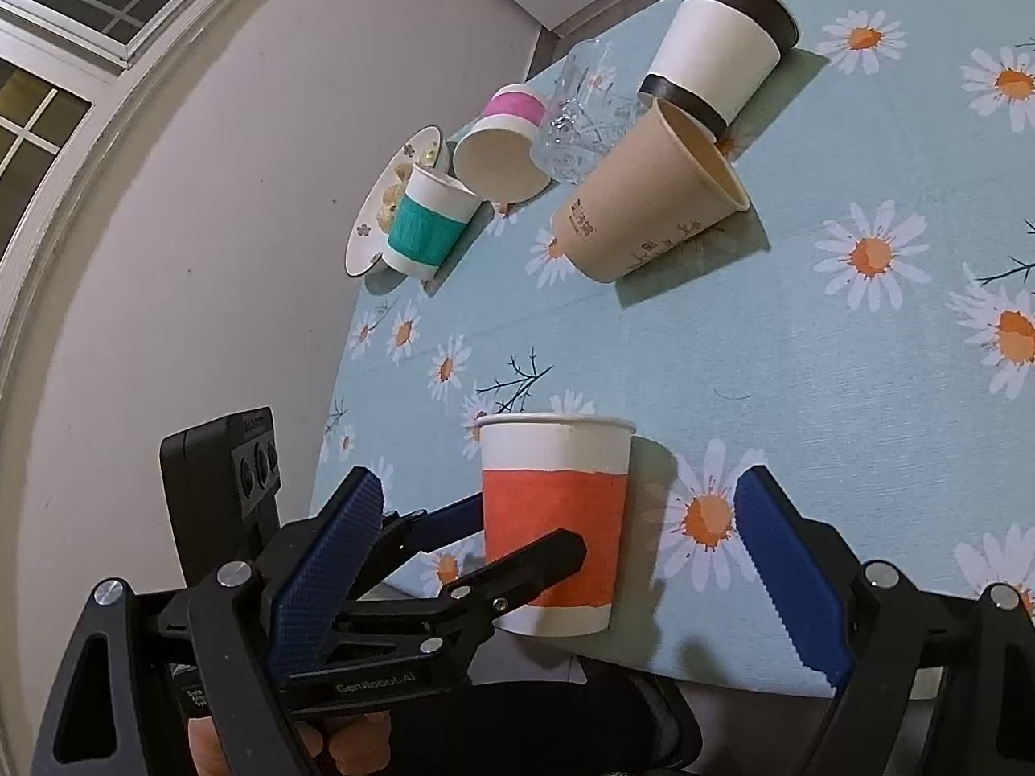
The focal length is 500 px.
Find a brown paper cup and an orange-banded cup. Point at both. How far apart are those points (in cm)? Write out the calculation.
Brown paper cup: at (664, 186), depth ≈ 20.9 cm
Orange-banded cup: at (552, 469), depth ≈ 18.7 cm
Gap in the image plane ≈ 12.9 cm
Depth gap = 20.9 - 18.7 = 2.2 cm
Distance = sqrt(gap in the image plane^2 + depth gap^2) = sqrt(12.9^2 + 2.2^2) = 13.1 cm
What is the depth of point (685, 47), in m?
0.225
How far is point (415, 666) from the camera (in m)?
0.115
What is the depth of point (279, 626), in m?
0.062
